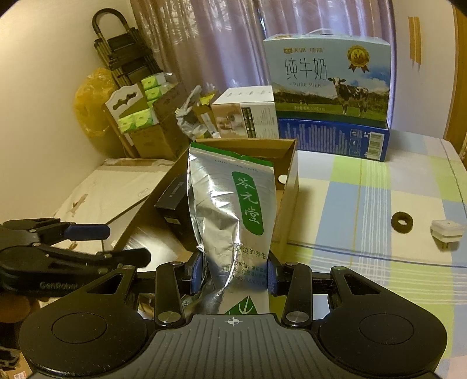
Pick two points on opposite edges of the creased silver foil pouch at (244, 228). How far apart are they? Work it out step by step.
Physical size ≈ 4.8 cm
Edges: (193, 228), (272, 229)
Size in the image = sqrt((272 - 193)^2 + (229 - 228)^2) = 79 px
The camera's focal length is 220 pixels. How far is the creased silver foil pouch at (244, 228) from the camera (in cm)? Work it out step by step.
Depth = focal length * physical size / size in the image = 220 * 4.8 / 79 = 13.4 cm
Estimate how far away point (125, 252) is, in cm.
15.9
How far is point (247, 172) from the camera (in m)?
0.148
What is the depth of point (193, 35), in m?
1.285
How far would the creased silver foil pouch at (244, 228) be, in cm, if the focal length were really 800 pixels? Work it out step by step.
Depth = focal length * physical size / size in the image = 800 * 4.8 / 79 = 48.6 cm
